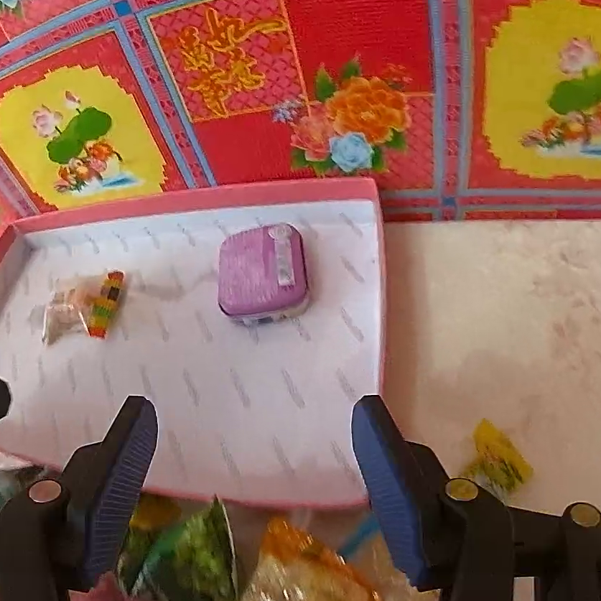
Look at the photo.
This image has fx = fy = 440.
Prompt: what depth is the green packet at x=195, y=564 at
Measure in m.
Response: Roughly 0.138 m from the viewpoint.

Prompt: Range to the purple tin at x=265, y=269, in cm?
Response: Depth: 23.0 cm.

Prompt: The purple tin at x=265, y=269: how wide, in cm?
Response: That'd be about 4.8 cm.

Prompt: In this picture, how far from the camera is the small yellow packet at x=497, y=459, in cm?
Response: 14.5 cm from the camera.

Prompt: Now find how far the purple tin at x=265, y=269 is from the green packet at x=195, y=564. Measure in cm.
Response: ~14.7 cm

